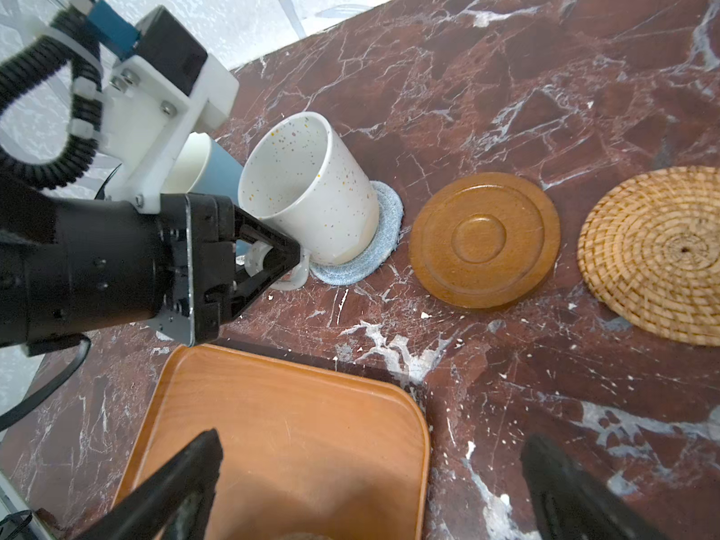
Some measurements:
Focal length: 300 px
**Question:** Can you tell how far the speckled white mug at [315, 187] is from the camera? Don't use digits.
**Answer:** two hundred two millimetres

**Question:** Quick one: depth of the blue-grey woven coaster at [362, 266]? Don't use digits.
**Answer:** two hundred seventy-nine millimetres

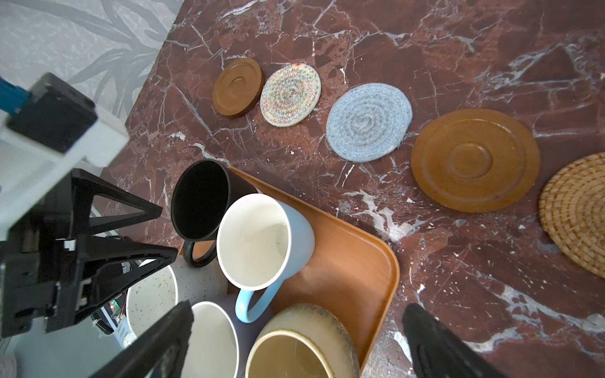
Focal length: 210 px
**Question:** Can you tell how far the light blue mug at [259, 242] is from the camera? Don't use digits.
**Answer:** two hundred fifty-two millimetres

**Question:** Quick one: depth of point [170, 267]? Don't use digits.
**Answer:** two hundred forty-six millimetres

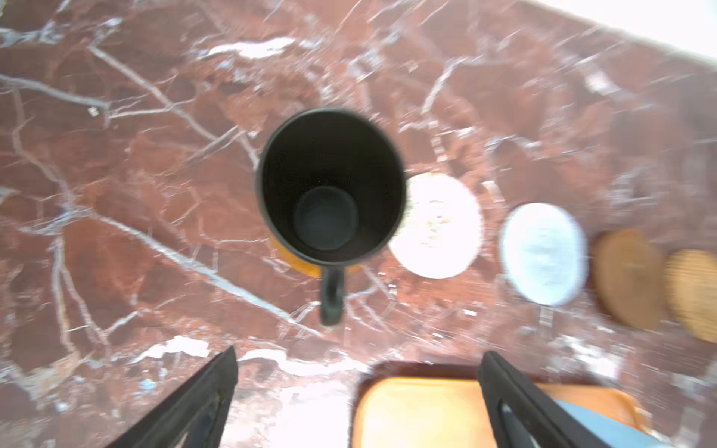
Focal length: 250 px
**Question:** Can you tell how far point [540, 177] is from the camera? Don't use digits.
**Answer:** three hundred ten millimetres

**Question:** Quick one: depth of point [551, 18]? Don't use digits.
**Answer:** three hundred sixty-four millimetres

